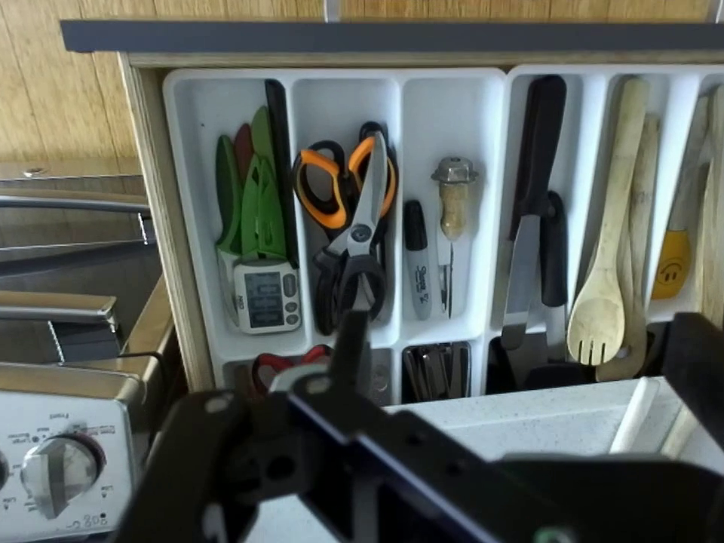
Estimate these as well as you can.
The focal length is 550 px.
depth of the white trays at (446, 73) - 466 mm
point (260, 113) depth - 503 mm
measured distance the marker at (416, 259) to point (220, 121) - 228 mm
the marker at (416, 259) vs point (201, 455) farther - the marker at (416, 259)
